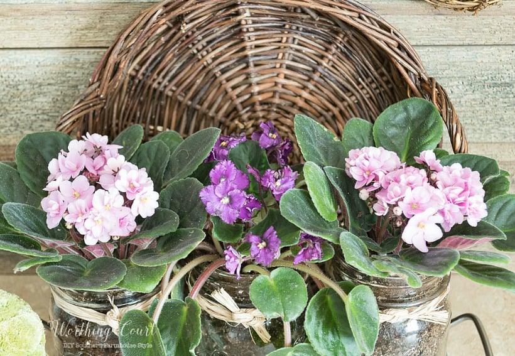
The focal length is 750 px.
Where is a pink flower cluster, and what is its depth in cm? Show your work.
Location: (417, 192)
Edges: (346, 168), (485, 216)
Span in the image = sqrt((485 - 346)^2 + (216 - 168)^2) = 147 px
Actual span ≈ 11.7 cm
Distance = focal length * actual span / span in the image = 750 * 11.7 / 147 = 59.7 cm
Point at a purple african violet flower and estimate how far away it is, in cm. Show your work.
Location: (223, 200)
Edges: (200, 190), (240, 208)
Span in the image = sqrt((240 - 200)^2 + (208 - 190)^2) = 44 px
Actual span ≈ 3.7 cm
Distance = focal length * actual span / span in the image = 750 * 3.7 / 44 = 63.1 cm
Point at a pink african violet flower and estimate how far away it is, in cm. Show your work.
Location: (422, 230)
Edges: (409, 243), (437, 215)
Span in the image = sqrt((437 - 409)^2 + (243 - 215)^2) = 40 px
Actual span ≈ 3.1 cm
Distance = focal length * actual span / span in the image = 750 * 3.1 / 40 = 58.1 cm
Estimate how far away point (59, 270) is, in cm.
63.1
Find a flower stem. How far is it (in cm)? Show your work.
Location: (313, 274)
Edges: (275, 260), (347, 297)
Span in the image = sqrt((347 - 275)^2 + (297 - 260)^2) = 81 px
Actual span ≈ 6.9 cm
Distance = focal length * actual span / span in the image = 750 * 6.9 / 81 = 63.9 cm
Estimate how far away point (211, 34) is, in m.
0.798
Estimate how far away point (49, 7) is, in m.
0.827
